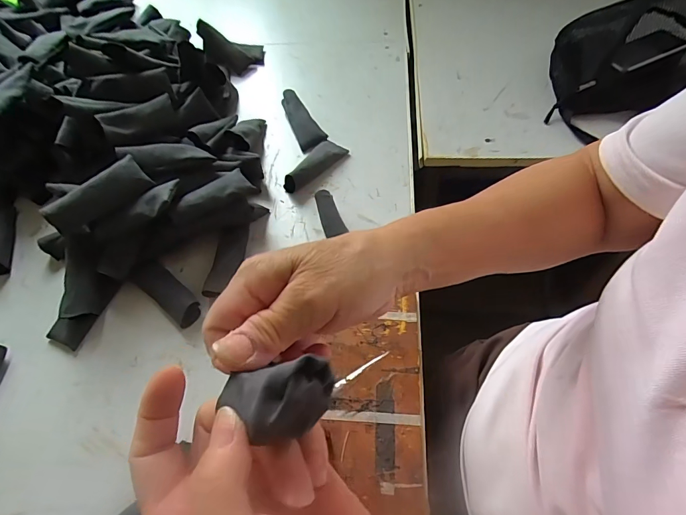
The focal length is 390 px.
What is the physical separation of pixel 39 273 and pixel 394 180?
1.563 feet

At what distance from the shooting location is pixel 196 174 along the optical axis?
0.466 m

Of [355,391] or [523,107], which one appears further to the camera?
[523,107]

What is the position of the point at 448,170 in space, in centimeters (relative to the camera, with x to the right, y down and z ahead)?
(15.5, -12.8, 56.8)

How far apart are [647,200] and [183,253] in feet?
1.529

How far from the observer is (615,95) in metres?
0.560

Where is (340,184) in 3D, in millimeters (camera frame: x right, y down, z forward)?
(-3, -103, 541)

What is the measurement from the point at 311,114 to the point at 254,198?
0.561 ft

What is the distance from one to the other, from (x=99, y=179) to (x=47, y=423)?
258 mm

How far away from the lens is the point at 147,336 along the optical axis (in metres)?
0.442

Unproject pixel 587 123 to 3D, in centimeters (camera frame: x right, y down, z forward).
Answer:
(35.7, -19.5, 56.5)

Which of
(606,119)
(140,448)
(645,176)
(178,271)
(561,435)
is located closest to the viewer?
(140,448)

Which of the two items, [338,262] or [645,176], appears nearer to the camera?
[338,262]

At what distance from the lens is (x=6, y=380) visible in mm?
418

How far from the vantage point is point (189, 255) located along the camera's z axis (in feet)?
1.599

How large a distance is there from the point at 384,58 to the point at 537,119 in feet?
0.922

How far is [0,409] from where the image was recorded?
0.405m

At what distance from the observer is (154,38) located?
60.5 centimetres

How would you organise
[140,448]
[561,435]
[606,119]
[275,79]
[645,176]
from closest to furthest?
1. [140,448]
2. [645,176]
3. [561,435]
4. [606,119]
5. [275,79]

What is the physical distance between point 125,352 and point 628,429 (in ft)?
1.500

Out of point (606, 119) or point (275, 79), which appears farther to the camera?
point (275, 79)

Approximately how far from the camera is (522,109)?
58.8cm

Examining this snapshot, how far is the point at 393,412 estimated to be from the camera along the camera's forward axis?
1.228 ft
